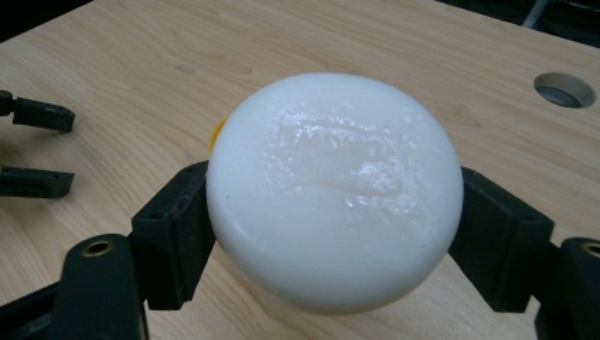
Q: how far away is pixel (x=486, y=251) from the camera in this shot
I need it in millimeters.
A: 75
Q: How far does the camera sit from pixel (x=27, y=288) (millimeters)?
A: 201
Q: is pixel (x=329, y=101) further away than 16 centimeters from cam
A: no
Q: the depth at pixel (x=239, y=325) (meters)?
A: 0.182
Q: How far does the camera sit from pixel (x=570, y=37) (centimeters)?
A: 139.2
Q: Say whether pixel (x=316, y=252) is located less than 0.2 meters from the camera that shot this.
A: yes
